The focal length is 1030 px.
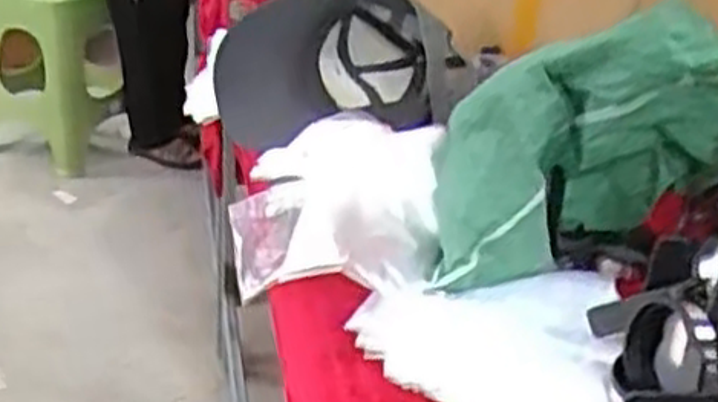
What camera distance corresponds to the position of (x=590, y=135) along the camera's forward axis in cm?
80.0

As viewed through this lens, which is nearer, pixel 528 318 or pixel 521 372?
pixel 521 372

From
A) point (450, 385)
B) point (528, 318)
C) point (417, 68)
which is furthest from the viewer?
point (417, 68)

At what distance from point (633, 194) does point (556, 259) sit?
80 mm

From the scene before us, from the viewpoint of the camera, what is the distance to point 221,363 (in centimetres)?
186.2

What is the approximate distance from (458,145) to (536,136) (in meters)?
0.077

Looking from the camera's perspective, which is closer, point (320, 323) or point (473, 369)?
point (473, 369)

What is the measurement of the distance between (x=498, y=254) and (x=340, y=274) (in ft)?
0.396

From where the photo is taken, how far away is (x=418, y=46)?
1104 millimetres

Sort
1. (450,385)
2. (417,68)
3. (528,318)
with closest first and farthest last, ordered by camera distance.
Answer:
(450,385)
(528,318)
(417,68)

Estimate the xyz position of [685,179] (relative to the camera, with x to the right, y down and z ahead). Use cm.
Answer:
(25.7, -1.7, 85.0)

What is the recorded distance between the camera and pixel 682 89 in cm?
77.8

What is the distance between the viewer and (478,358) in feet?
2.350

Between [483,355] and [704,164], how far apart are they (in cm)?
25.8

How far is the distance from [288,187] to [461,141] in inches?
6.28

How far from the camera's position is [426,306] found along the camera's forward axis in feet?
2.553

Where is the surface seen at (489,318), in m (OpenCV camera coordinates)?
(0.094, 0.086, 0.767)

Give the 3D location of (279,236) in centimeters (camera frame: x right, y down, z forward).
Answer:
(-6.5, 2.9, 83.8)

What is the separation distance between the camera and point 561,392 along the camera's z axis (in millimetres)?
673

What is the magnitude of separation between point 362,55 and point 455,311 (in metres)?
0.449

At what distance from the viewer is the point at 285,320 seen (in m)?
0.807

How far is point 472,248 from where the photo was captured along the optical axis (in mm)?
789

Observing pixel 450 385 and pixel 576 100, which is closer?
pixel 450 385
